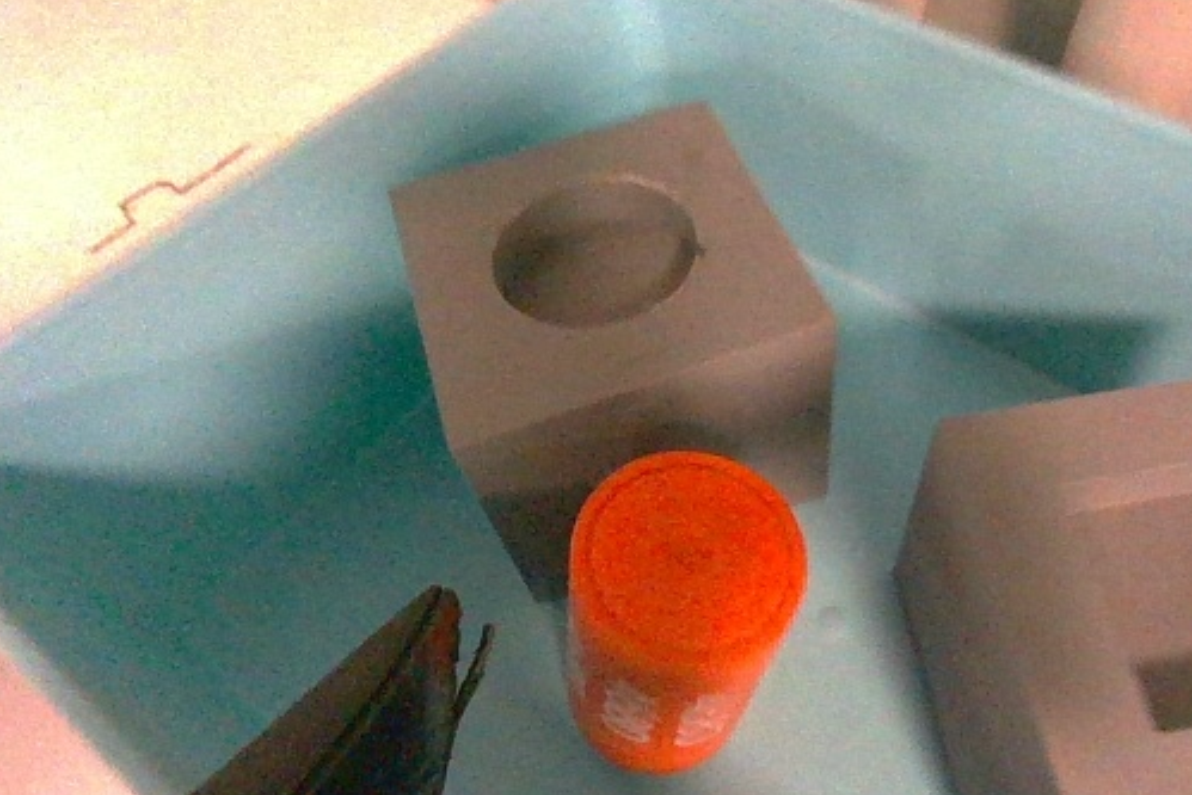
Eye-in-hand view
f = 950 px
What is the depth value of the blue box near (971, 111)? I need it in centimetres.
26.0 centimetres
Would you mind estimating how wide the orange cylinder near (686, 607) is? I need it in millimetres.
41 millimetres
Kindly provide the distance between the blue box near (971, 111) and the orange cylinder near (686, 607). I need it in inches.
6.4 inches
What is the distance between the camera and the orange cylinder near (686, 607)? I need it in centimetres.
17.0 centimetres
